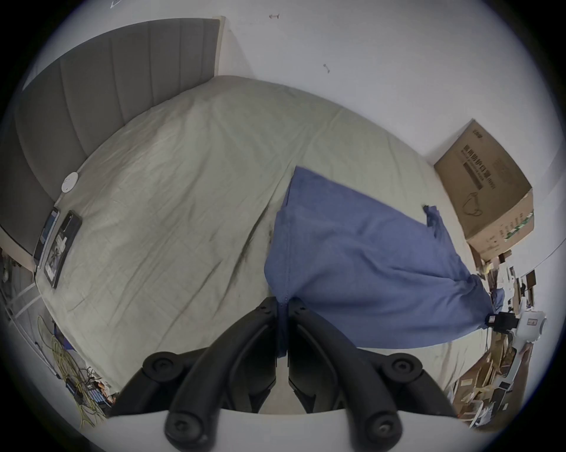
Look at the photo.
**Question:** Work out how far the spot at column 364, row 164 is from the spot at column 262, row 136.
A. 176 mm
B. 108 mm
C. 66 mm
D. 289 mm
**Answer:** D

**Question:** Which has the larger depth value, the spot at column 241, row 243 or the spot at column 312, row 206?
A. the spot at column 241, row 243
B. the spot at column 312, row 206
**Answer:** B

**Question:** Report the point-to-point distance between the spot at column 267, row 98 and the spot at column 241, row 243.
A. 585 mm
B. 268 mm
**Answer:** A

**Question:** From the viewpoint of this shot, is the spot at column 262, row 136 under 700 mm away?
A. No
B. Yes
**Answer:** B

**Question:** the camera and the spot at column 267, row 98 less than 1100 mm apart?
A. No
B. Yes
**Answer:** B

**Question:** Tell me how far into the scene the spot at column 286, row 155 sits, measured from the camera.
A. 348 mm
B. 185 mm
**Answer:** A

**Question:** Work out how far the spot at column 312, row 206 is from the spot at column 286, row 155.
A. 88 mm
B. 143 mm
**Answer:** B

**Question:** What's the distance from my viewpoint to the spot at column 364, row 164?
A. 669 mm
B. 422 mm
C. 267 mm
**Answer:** B

